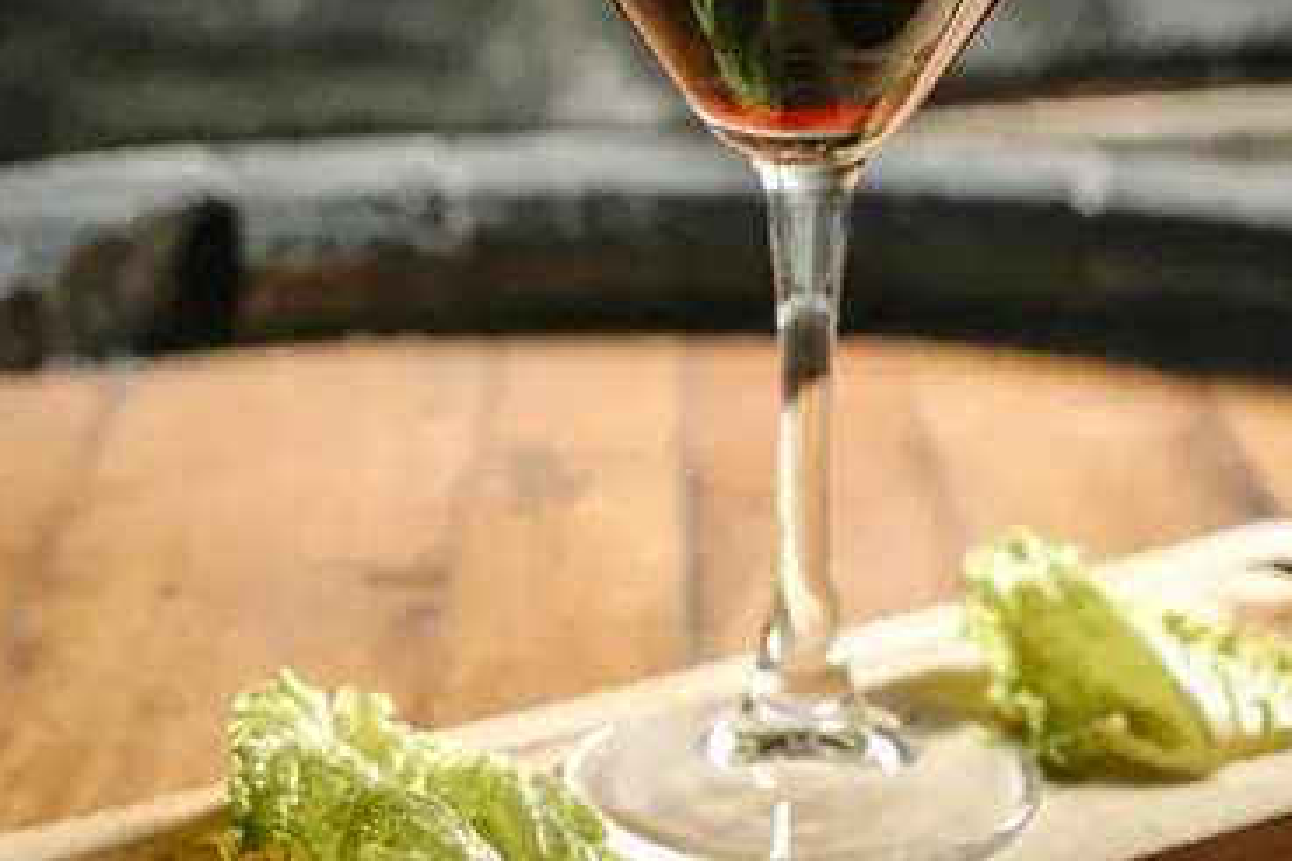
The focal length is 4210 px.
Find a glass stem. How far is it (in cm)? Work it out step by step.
Position in the image: (803, 453)
Opposite edges: (803, 719), (810, 166)
Size in pixels = √((810 − 803)² + (719 − 166)²) = 553 px
Actual size ≈ 8.3 cm
Depth = focal length × actual size ÷ size in pixels = 4210 × 8.3 ÷ 553 = 63.2 cm
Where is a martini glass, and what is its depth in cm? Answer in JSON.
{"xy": [803, 78], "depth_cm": 61.9}
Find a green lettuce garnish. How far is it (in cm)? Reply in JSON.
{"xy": [418, 834], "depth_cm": 55.5}
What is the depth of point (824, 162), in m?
0.635
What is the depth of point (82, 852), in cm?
58.1
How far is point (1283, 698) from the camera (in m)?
0.625
